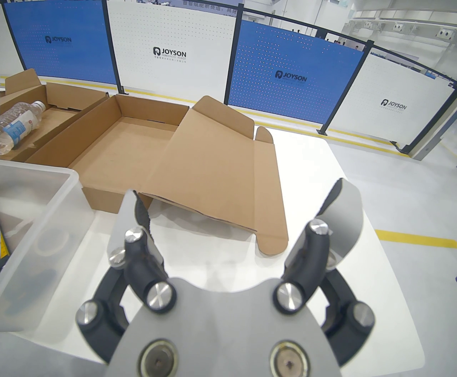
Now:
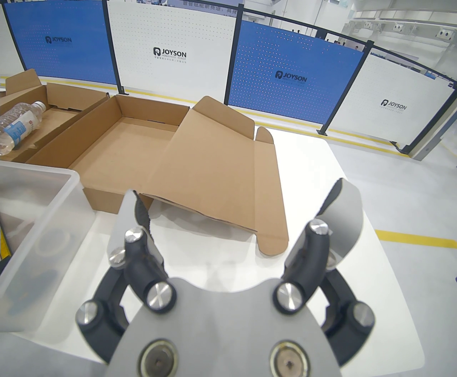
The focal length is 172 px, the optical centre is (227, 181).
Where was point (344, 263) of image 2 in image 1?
[344, 263]
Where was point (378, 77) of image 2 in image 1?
[378, 77]
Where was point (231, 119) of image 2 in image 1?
[230, 118]
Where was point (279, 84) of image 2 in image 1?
[279, 84]
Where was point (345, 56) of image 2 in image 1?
[345, 55]
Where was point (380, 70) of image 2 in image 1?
[380, 70]
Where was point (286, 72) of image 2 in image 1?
[286, 72]
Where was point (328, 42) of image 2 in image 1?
[328, 42]
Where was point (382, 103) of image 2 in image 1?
[382, 103]
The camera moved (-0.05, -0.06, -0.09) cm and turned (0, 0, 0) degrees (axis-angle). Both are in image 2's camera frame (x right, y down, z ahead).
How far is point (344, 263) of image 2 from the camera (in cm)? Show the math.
Match in image 1: (344, 263)
Lens distortion: small
Corrected for the turn = (344, 263) rotated by (0, 0, 0) degrees = (344, 263)
Shift in x = 344 - 344 = 0 px, too small to triangulate
Depth by eye ~ 30.1 cm
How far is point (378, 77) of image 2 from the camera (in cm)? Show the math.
Match in image 1: (378, 77)
Lens distortion: too large to triangulate
Depth by eye ~ 189.4 cm
